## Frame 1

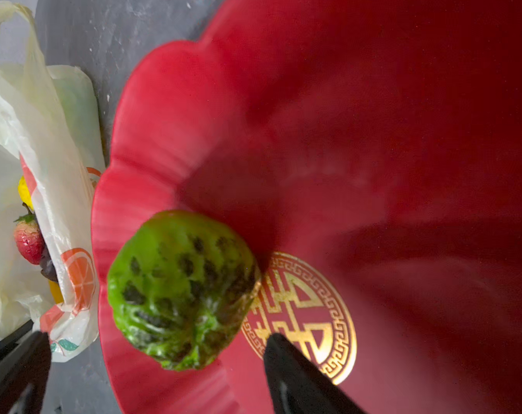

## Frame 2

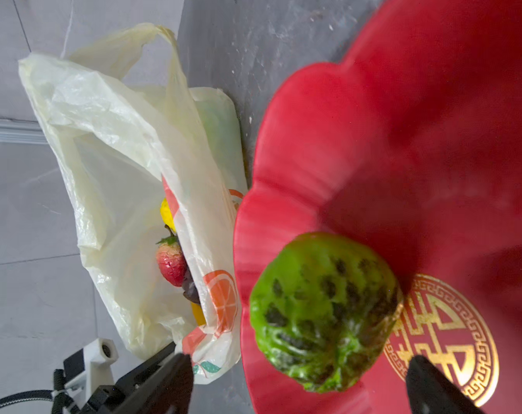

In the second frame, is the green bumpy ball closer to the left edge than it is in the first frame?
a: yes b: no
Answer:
b
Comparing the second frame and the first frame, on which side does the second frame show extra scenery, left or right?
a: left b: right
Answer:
a
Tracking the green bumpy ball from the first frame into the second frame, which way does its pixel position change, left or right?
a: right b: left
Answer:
a
